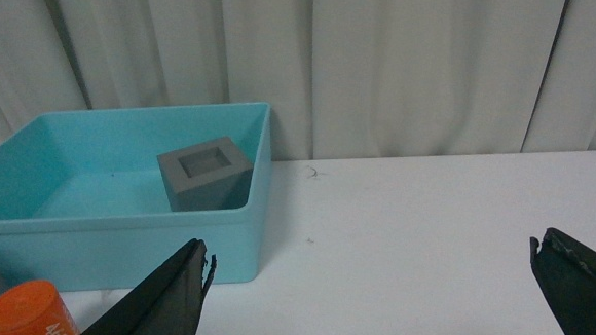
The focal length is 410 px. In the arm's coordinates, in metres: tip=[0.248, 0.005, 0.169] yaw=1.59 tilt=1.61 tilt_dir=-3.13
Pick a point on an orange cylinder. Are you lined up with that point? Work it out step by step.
Orange cylinder: pixel (35, 326)
Going straight down, the gripper lands: below the picture
Error right in the picture ≈ -0.228 m
Error up in the picture ≈ 0.127 m
Picture right, in the arm's axes = (cos(yaw), sin(yaw)) = (cos(1.59), sin(1.59)) = (-0.019, 1.000)
Picture up, in the arm's axes = (-sin(yaw), cos(yaw)) = (-1.000, -0.019)
Move = error right × picture right + error up × picture up = -0.228 × (-0.019, 1.000) + 0.127 × (-1.000, -0.019) = (-0.123, -0.230) m
New position = tip + move = (0.248, 0.005) + (-0.123, -0.230) = (0.125, -0.225) m
Distance to move = √((-0.123)² + (-0.230)²) = 0.261 m
Lined up (within 0.02 m)? 0.261 ≥ 0.02, so no
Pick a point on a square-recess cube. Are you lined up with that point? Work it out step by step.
Square-recess cube: pixel (206, 176)
Going straight down, the gripper lands: below the picture
Error right in the picture ≈ -0.140 m
Error up in the picture ≈ 0.304 m
Picture right, in the arm's axes = (cos(yaw), sin(yaw)) = (cos(1.59), sin(1.59)) = (-0.019, 1.000)
Picture up, in the arm's axes = (-sin(yaw), cos(yaw)) = (-1.000, -0.019)
Move = error right × picture right + error up × picture up = -0.140 × (-0.019, 1.000) + 0.304 × (-1.000, -0.019) = (-0.301, -0.146) m
New position = tip + move = (0.248, 0.005) + (-0.301, -0.146) = (-0.053, -0.141) m
Distance to move = √((-0.301)² + (-0.146)²) = 0.335 m
Lined up (within 0.02 m)? 0.335 ≥ 0.02, so no
